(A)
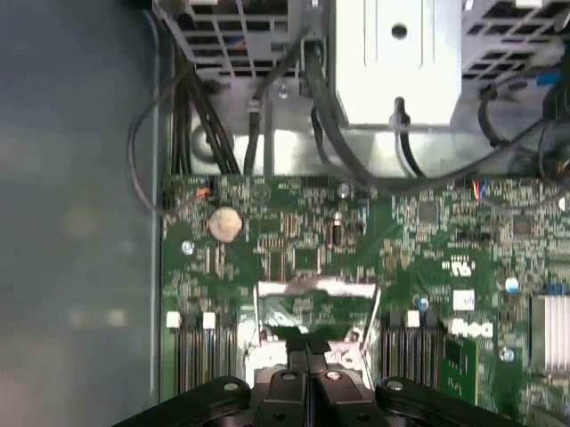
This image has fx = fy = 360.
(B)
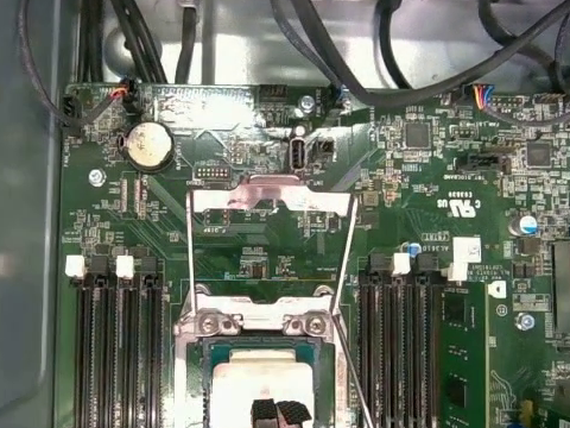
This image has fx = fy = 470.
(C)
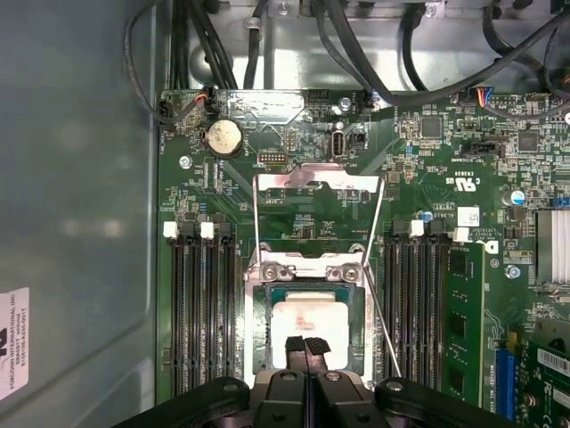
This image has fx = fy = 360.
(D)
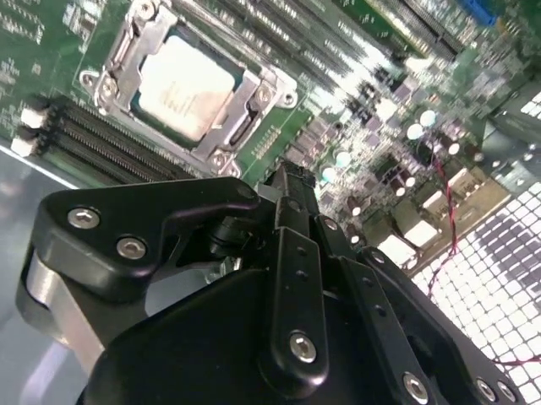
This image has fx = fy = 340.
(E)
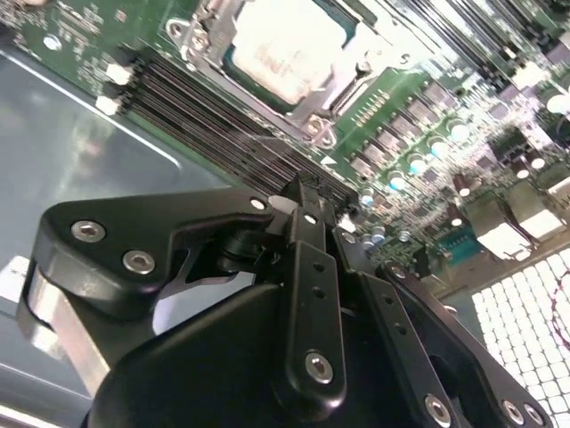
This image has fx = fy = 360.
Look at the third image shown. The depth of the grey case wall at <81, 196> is 137mm.
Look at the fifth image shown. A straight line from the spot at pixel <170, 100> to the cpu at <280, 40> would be 71mm long.
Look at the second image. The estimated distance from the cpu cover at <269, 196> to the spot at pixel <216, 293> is 61mm.
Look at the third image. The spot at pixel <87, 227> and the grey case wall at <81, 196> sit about 13mm from each other.
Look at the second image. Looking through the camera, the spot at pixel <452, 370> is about 198mm away.
